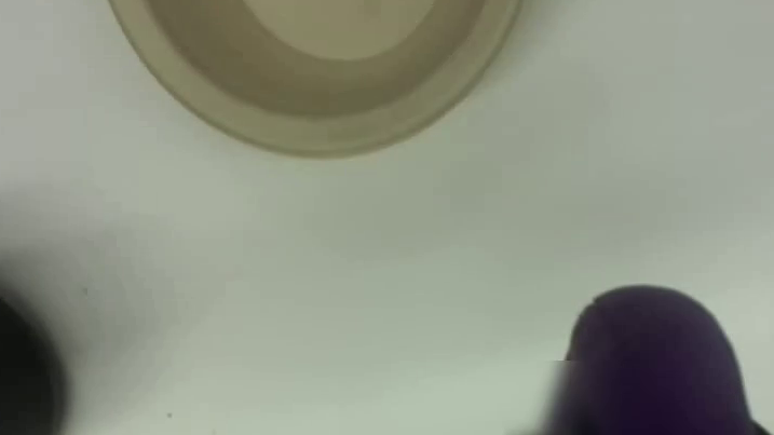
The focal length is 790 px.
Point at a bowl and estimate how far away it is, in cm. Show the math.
Position in the image: (318, 40)
Opposite edges: (134, 46), (499, 46)
Size in the image = 499 - 134 = 365 px
Actual size ≈ 13.0 cm
Distance from the camera = focal length × actual size / size in the image = 790 × 13.0 / 365 = 28.1 cm
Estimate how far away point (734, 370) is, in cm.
15.7
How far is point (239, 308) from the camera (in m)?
0.34
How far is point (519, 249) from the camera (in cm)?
32.5
